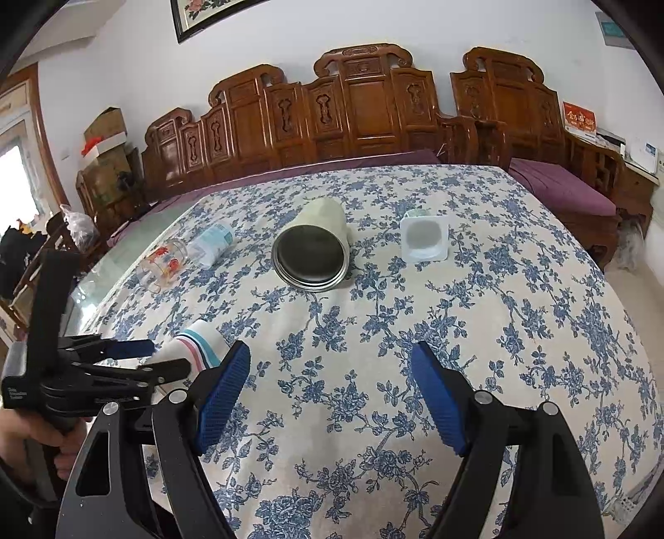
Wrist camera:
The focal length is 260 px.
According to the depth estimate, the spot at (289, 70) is 108.6 cm from the camera.
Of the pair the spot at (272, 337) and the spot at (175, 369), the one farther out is the spot at (272, 337).
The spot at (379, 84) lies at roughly 102.5 cm from the camera.
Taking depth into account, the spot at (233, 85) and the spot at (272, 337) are 159.8 cm apart.
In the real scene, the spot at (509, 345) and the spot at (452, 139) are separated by 93.8 cm, point to point.
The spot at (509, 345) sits 20.4 cm from the camera.
